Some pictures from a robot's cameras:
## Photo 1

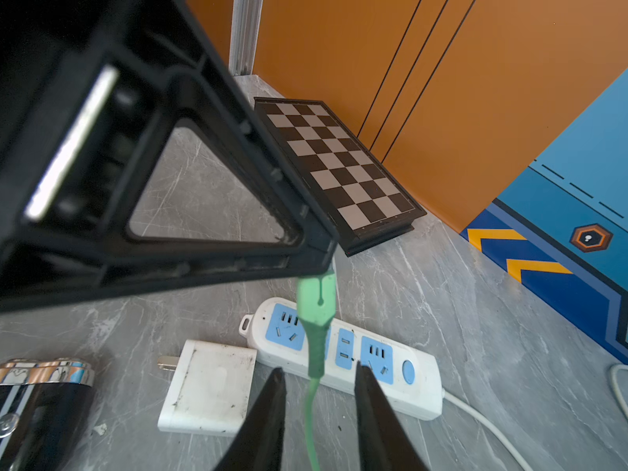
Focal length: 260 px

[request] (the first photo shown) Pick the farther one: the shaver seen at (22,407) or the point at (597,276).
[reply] point at (597,276)
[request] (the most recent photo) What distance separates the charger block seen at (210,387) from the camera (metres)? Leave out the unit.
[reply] 0.195
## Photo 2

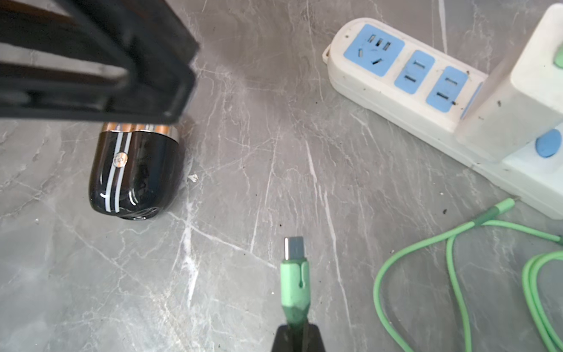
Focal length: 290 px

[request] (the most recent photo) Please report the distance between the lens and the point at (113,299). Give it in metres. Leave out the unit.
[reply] 0.207
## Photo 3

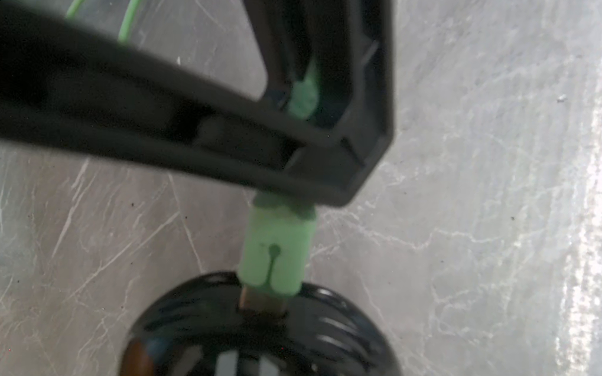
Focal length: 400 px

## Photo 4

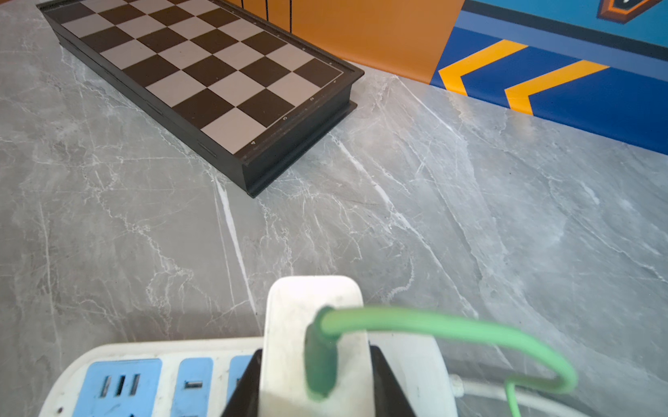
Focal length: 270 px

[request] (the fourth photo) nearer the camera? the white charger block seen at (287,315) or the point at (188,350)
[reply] white charger block seen at (287,315)
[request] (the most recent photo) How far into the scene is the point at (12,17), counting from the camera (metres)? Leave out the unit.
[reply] 0.318
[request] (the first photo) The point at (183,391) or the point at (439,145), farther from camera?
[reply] point at (439,145)
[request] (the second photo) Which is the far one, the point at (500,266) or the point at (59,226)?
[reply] point at (59,226)
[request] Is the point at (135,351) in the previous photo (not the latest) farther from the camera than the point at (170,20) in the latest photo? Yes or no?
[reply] No.
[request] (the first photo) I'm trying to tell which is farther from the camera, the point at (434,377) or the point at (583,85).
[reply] point at (583,85)
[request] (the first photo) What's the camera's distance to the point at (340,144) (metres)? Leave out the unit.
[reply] 0.464
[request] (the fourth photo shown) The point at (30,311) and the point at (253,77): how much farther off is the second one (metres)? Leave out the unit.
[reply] 0.090
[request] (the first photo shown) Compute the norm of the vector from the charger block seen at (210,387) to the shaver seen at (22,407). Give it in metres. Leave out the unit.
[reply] 0.101
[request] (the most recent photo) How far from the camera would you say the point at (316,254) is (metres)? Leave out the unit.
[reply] 0.201
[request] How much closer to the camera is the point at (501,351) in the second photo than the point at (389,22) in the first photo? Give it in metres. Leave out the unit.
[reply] 0.272
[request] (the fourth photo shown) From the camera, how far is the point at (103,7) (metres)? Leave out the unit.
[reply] 0.282
